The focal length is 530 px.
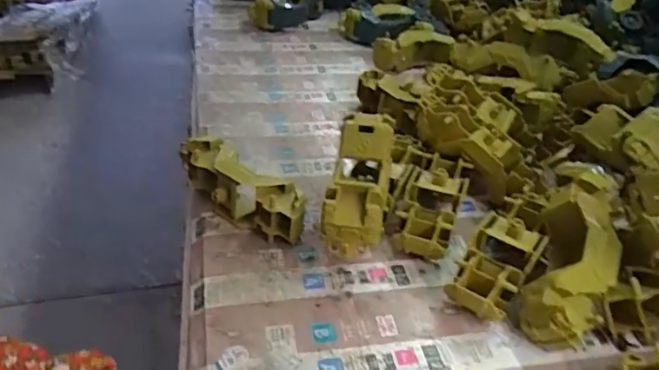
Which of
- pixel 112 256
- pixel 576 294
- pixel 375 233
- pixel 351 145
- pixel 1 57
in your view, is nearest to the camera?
pixel 576 294

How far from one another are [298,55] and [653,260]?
0.685 m

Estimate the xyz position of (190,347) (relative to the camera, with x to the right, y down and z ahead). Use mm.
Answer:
(-115, 136, 443)

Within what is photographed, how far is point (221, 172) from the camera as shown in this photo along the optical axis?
54.8cm

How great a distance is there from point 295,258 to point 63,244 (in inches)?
54.15

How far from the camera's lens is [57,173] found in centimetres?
177.2

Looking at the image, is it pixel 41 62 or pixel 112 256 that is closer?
pixel 112 256

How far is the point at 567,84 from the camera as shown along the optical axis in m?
0.739

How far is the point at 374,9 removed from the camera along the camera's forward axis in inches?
40.37

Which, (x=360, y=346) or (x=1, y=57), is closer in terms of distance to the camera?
(x=360, y=346)

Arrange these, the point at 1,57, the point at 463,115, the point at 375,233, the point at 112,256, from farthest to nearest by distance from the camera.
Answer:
1. the point at 1,57
2. the point at 112,256
3. the point at 463,115
4. the point at 375,233

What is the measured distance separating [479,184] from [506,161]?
5.9 cm

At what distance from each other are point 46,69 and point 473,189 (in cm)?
239.0

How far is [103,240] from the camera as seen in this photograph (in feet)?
5.441

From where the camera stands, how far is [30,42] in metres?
2.411

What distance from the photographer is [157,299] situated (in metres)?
1.407

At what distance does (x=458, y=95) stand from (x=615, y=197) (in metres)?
0.210

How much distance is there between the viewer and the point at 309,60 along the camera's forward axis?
95.8cm

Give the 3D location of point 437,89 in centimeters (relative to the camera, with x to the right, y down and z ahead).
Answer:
(13.3, -11.8, 65.5)

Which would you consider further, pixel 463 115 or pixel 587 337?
pixel 463 115

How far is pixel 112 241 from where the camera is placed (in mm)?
1651

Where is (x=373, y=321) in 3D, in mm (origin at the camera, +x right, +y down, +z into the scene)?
(38, 119, 464)

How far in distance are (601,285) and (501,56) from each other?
43.8 centimetres
